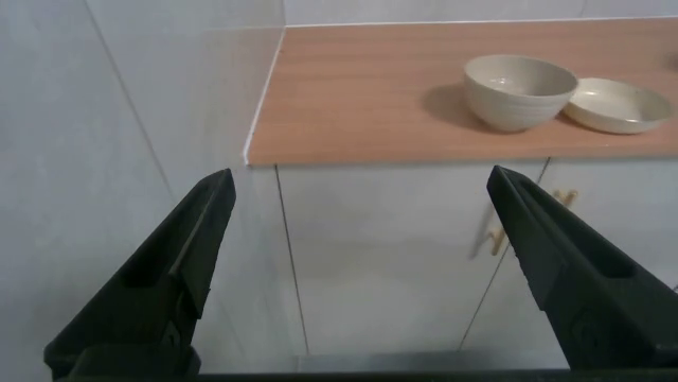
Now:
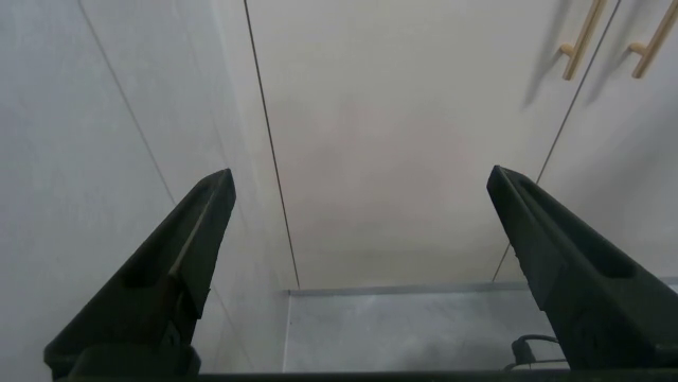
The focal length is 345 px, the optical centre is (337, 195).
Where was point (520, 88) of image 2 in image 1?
[466, 253]
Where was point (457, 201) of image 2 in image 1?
[427, 307]
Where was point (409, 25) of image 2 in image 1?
[389, 231]
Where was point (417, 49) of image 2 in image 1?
[395, 240]
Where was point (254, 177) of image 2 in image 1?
[283, 300]
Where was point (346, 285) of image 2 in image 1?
[346, 354]
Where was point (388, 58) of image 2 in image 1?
[376, 244]
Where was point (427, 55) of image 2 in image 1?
[402, 242]
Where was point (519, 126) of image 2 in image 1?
[468, 270]
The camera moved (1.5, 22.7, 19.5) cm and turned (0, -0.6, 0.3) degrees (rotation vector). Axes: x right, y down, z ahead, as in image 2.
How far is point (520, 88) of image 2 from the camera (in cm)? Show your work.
Match in image 1: (466, 253)
Lens distortion: small
With the camera's turn undone = (466, 253) rotated by (0, 0.6, -0.3) degrees = (470, 253)
Shift in y = 253 − 88 = 165 px
Pixels from centre = 253 − 195 = 58 px
Depth = (focal length × move down − pixels from centre × move ahead) ÷ shift = (345 × 22.7 − 58 × 19.5) ÷ 165 = (7831.5 − 1131) ÷ 165 = 6700.5 ÷ 165 = 40.6 cm
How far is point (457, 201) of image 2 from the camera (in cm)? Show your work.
Match in image 1: (427, 307)
Lens distortion: small
With the camera's turn undone = (427, 307) rotated by (0, 0.6, -0.3) degrees = (431, 307)
Shift in y = 307 − 201 = 106 px
Pixels from centre = 307 − 195 = 112 px
Depth = (focal length × move down − pixels from centre × move ahead) ÷ shift = (345 × 22.7 − 112 × 19.5) ÷ 106 = (7831.5 − 2184) ÷ 106 = 5647.5 ÷ 106 = 53.3 cm
